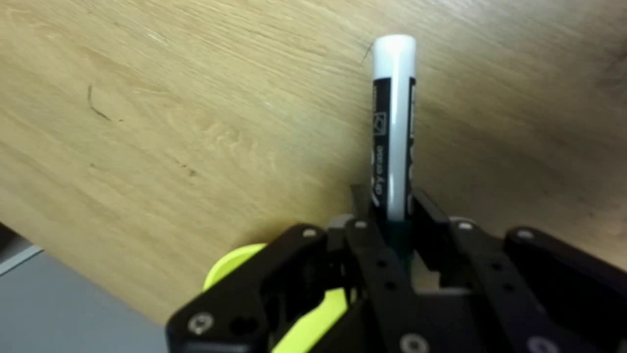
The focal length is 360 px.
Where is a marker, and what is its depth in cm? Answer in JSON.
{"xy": [395, 47], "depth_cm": 14.1}
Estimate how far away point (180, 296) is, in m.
0.46
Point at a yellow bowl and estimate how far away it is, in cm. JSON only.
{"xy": [314, 324], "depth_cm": 38.6}
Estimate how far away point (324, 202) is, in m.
0.34
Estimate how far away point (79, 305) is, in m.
0.85
